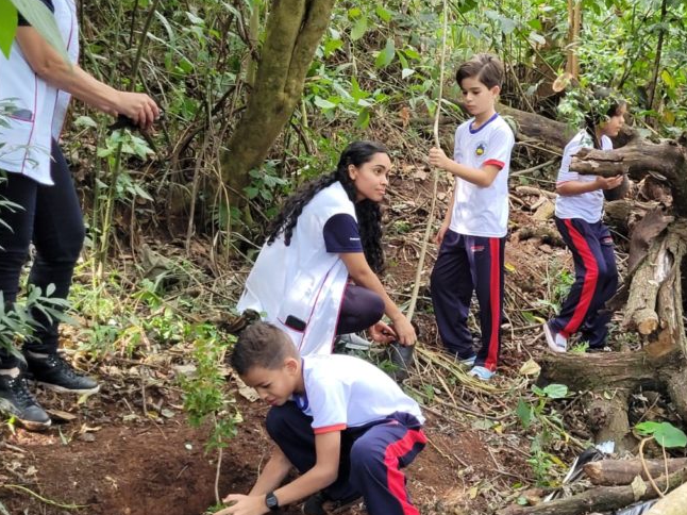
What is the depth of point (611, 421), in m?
3.90
